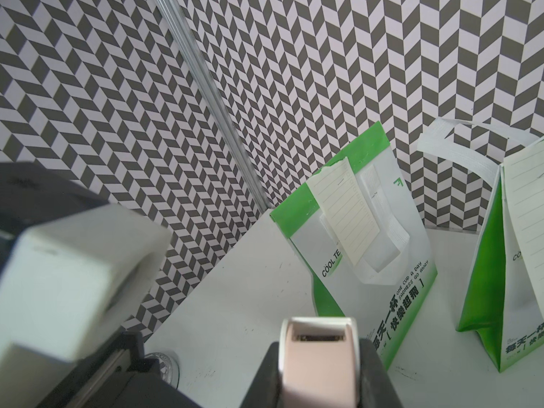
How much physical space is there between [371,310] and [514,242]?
17.4 cm

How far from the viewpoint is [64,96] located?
483 mm

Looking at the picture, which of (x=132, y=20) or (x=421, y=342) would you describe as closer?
(x=421, y=342)

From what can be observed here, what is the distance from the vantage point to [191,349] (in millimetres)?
473

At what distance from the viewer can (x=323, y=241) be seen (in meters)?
0.261

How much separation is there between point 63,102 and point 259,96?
13.79 inches

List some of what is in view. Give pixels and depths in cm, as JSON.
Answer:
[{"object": "pink-and-white stapler", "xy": [317, 368], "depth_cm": 7.2}, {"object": "receipt", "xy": [344, 218], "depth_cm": 27.4}]

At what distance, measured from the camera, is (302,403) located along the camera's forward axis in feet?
0.224

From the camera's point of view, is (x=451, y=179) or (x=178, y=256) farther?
(x=178, y=256)

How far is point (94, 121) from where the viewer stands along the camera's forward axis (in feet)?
1.677

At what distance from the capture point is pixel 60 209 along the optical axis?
0.070 metres

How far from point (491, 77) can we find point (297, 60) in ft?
1.027

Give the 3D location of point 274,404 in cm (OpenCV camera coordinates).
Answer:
(0.1, 5.2, 6.5)

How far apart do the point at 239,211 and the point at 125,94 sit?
1.214 feet

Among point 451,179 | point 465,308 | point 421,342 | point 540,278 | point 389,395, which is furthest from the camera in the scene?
point 451,179

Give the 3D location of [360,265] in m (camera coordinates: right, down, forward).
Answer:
(0.112, 0.071, 0.285)

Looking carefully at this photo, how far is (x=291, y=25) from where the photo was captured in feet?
1.442

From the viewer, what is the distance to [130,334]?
13.4 centimetres
